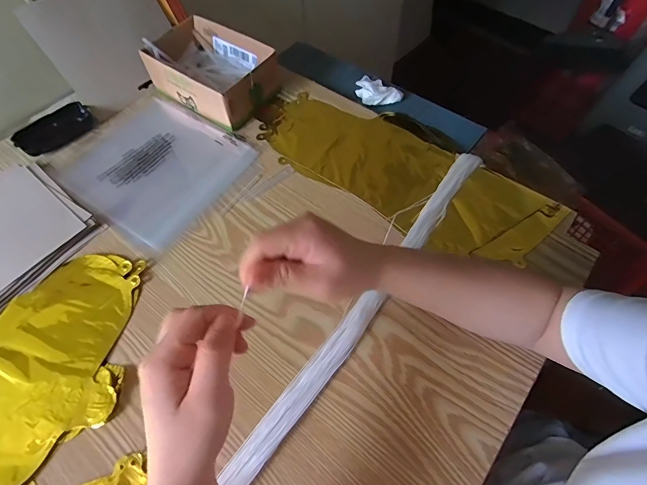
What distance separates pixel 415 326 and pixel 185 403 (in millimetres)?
281

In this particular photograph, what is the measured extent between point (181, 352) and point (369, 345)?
24.0cm

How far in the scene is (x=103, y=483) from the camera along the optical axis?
1.134ft

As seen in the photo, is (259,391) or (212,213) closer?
(259,391)

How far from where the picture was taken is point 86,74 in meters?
0.58

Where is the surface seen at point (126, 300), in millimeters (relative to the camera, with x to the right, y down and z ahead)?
(-234, 68, 439)

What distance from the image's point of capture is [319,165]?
541 millimetres

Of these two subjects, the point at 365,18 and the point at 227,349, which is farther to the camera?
the point at 365,18

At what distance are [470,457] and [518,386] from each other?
89 millimetres

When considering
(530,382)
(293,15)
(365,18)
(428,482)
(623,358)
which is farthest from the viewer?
(365,18)

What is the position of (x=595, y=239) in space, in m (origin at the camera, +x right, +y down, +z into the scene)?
(0.622, -0.007, 0.846)

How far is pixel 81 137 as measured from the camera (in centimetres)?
58.6

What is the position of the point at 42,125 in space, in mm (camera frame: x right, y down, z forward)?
(-434, -181, 573)

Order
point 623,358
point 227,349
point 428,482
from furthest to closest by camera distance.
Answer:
point 428,482, point 623,358, point 227,349

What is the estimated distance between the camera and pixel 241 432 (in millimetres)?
368

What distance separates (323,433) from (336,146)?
0.39 meters

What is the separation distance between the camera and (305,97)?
2.029 feet

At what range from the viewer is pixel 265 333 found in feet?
1.37

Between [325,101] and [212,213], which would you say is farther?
[325,101]

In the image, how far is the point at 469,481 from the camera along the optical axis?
1.126 ft

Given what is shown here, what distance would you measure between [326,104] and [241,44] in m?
0.17

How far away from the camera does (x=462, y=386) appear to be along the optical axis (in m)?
0.39

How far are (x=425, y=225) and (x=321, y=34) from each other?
1235mm
